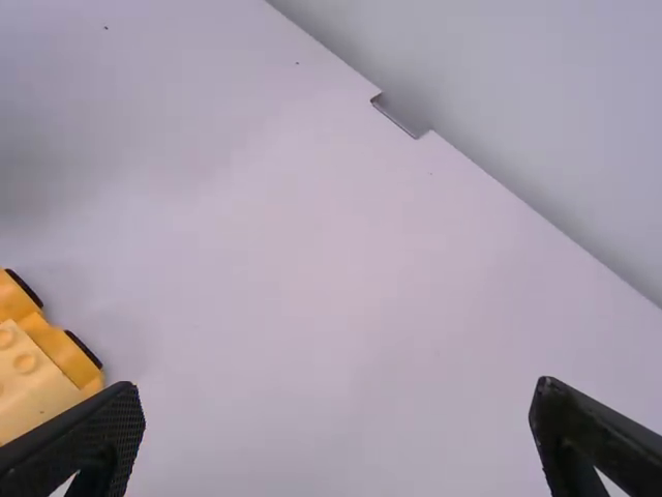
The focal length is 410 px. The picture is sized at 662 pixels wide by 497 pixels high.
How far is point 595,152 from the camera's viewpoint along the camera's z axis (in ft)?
1.186

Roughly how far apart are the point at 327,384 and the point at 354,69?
33.8 centimetres

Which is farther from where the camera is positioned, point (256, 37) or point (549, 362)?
point (256, 37)

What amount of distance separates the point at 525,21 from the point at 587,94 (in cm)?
8.1

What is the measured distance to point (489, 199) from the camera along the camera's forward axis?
0.390m

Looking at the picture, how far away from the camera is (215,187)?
0.302 metres

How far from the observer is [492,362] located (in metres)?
0.294

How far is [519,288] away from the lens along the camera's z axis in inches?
13.39

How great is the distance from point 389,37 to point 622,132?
9.28 inches

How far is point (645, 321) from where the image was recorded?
364 mm

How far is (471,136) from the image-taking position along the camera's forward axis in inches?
16.64

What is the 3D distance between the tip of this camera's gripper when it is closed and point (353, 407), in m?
0.164

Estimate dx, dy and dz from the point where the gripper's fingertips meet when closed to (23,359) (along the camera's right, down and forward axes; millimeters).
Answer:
(-136, 12, 82)

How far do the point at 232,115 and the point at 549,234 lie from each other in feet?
1.032

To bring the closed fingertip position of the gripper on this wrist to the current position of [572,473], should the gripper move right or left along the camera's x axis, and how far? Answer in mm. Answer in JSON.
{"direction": "right", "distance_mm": 47}

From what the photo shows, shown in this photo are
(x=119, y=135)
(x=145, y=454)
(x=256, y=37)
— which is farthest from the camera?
(x=256, y=37)

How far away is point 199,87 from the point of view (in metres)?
0.353

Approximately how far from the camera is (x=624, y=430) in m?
0.066

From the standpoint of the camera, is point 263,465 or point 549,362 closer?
point 263,465

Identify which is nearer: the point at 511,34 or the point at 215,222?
the point at 215,222

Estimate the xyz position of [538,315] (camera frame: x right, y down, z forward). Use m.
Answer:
(0.169, 0.051, 0.331)

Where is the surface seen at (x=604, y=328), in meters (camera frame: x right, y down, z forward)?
(0.234, 0.065, 0.345)

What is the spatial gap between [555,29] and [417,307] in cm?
25.6

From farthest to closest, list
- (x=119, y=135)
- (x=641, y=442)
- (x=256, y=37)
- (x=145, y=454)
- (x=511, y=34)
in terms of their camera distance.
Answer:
(x=256, y=37) → (x=511, y=34) → (x=119, y=135) → (x=145, y=454) → (x=641, y=442)

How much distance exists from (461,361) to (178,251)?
20.9 cm

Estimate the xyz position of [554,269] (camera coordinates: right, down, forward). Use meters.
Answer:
(0.202, 0.015, 0.365)

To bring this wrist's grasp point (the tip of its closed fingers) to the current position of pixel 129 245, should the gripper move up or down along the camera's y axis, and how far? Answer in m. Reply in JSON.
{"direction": "up", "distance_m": 0.040}
